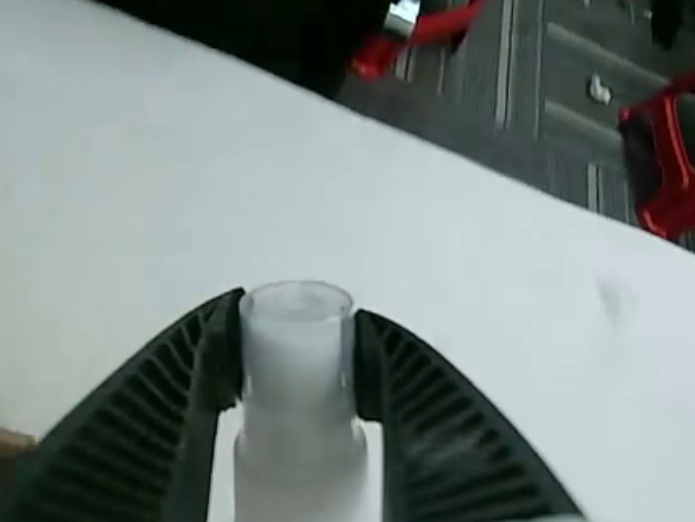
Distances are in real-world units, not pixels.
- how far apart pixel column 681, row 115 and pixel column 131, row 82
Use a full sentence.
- Going straight from pixel column 681, row 115 to pixel column 131, row 82 covers 65.6 inches.
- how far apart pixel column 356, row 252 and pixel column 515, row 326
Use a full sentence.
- Going straight from pixel column 356, row 252 to pixel column 515, row 326 covers 4.3 inches.
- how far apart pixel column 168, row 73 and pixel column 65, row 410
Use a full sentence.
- Going straight from pixel column 168, row 73 to pixel column 65, row 410 covers 7.8 inches.
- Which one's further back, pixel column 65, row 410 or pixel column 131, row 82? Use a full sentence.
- Of pixel column 65, row 410 and pixel column 131, row 82, the one farther from the camera is pixel column 131, row 82.
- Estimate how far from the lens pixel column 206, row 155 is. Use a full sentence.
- From the viewpoint of this photo, pixel column 206, row 155 is 16.2 inches away.
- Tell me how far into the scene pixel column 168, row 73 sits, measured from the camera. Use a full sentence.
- From where the picture was taken, pixel column 168, row 73 is about 16.5 inches away.
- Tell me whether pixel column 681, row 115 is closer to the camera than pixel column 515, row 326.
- No
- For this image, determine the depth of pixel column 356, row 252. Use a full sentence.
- The camera is separated from pixel column 356, row 252 by 16.6 inches.
